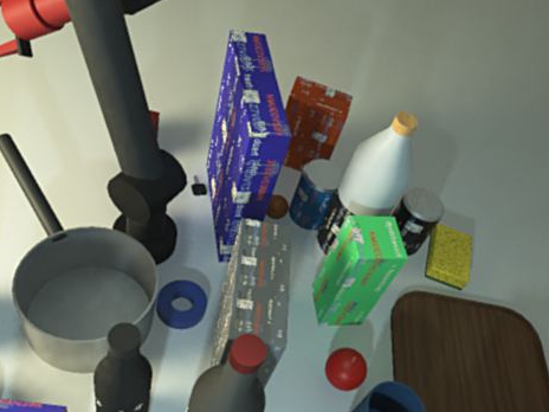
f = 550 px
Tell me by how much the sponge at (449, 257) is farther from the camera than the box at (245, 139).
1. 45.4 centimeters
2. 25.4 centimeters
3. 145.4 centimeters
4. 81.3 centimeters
2.
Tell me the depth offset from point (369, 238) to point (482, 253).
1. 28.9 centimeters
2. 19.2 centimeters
1.
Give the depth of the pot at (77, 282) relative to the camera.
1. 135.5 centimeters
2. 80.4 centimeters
2.
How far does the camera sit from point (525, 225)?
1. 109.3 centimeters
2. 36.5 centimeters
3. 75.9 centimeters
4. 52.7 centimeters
1.
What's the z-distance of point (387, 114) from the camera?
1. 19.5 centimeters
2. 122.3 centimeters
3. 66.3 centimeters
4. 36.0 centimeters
2.
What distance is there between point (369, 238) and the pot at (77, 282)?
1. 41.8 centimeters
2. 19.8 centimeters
1.
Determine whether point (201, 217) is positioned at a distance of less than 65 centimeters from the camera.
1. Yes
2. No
2.
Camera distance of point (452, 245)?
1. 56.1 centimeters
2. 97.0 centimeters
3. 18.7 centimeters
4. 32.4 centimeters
2.
